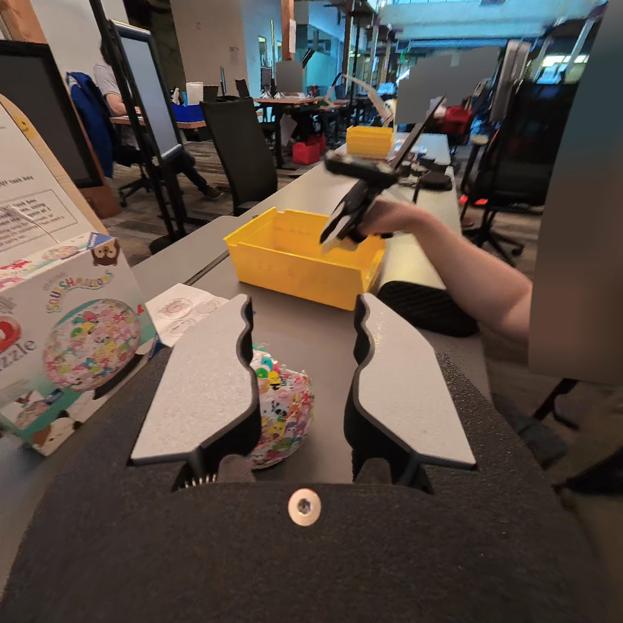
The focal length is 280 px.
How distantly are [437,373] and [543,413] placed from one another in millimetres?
1094

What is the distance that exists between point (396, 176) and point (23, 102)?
0.900 meters

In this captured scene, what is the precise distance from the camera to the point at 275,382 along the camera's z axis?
255 millimetres

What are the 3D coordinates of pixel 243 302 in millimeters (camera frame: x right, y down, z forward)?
(-29, -4, 116)

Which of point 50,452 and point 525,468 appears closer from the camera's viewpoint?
point 525,468

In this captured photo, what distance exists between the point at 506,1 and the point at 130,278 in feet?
25.868

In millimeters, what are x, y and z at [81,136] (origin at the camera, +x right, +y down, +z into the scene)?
(-631, -482, 755)

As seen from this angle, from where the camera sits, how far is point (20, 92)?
64.7cm

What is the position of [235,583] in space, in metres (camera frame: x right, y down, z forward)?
(-0.011, 0.040, 0.040)

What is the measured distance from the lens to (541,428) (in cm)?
46.6

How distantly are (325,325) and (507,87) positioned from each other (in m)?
1.796

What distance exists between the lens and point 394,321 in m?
0.108

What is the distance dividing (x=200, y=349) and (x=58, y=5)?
599.0 cm

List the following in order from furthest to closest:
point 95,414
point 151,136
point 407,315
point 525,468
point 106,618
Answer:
point 151,136
point 407,315
point 95,414
point 525,468
point 106,618

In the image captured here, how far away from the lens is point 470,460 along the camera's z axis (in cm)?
6.1

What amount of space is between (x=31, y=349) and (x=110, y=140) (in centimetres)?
334.2

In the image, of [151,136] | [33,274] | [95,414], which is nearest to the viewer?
[33,274]

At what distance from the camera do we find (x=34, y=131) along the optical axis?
0.352m

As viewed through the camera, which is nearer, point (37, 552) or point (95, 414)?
point (37, 552)

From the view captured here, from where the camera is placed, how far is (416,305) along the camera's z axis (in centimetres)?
52.8

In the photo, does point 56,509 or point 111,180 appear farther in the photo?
point 111,180

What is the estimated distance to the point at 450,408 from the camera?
7.3 centimetres

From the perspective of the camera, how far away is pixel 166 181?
3.180ft
